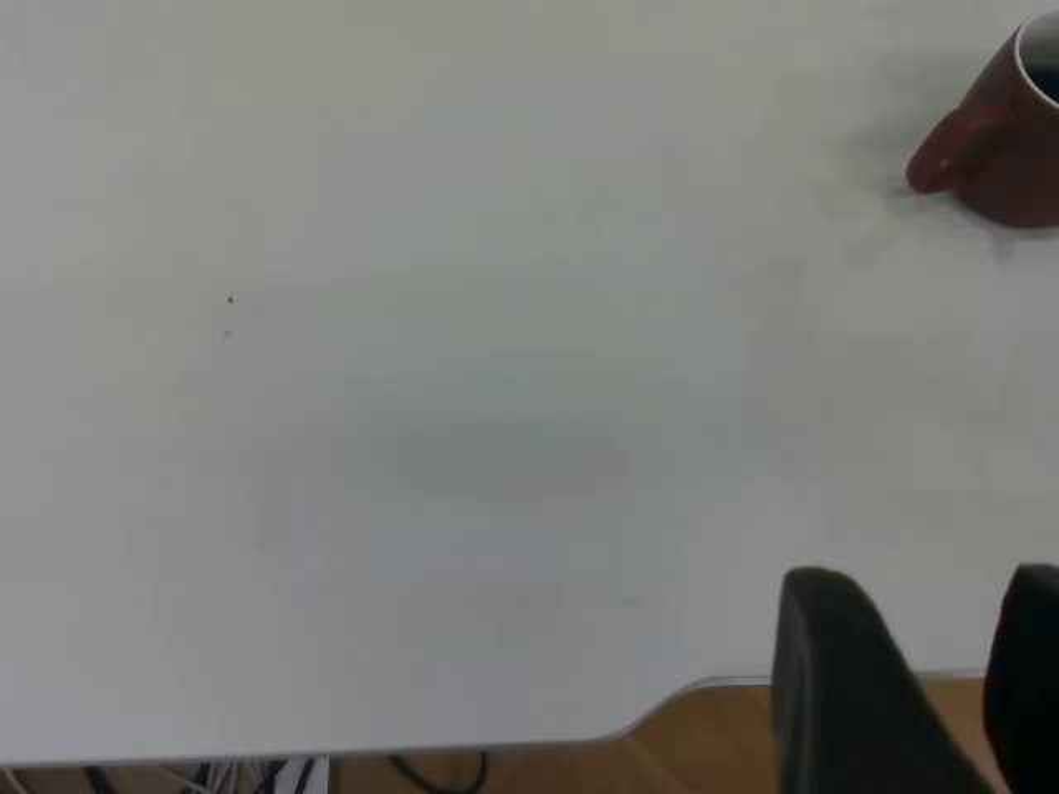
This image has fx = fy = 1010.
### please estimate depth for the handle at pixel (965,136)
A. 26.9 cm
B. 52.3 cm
B.

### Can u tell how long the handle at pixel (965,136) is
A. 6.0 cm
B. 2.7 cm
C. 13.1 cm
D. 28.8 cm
A.

